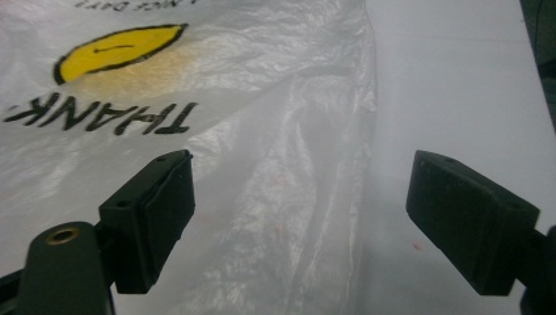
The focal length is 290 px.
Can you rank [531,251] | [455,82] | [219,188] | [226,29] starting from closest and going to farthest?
1. [531,251]
2. [219,188]
3. [455,82]
4. [226,29]

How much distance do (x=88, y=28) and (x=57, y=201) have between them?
0.18 metres

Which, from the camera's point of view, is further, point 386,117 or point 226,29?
point 226,29

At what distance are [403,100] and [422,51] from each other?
47 mm

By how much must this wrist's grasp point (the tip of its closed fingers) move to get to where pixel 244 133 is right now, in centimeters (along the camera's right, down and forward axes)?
(-2.6, -1.9, 3.4)

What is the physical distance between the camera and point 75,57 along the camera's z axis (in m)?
0.22

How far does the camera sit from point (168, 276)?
0.11 m

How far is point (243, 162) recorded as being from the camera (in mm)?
137

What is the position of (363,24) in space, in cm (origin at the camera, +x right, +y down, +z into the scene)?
(5.7, -8.8, 18.9)

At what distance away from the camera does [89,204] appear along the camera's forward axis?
0.429ft

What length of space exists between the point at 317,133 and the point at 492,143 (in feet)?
0.27

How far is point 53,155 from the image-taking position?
0.15m

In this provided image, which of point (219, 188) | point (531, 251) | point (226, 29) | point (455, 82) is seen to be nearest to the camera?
point (531, 251)

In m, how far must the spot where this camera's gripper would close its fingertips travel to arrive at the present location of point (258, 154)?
0.03

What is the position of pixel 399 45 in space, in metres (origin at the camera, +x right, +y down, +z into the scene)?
(0.077, -0.071, 0.179)

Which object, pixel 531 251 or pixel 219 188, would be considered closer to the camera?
pixel 531 251

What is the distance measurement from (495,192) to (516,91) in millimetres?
119

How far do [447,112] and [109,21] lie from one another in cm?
27.1

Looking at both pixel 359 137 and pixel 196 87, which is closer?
pixel 359 137

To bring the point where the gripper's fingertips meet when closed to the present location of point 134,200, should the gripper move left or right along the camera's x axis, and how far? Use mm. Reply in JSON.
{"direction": "left", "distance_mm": 42}

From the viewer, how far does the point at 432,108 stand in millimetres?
147

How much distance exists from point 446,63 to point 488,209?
0.13m

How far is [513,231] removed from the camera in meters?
0.07

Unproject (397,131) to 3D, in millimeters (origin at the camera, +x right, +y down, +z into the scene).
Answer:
(59, -12, 140)

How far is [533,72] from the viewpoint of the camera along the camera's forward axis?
6.18 inches

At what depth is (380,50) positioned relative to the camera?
7.00 inches

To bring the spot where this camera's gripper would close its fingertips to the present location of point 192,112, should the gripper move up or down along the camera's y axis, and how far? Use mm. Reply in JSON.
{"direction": "up", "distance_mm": 32}
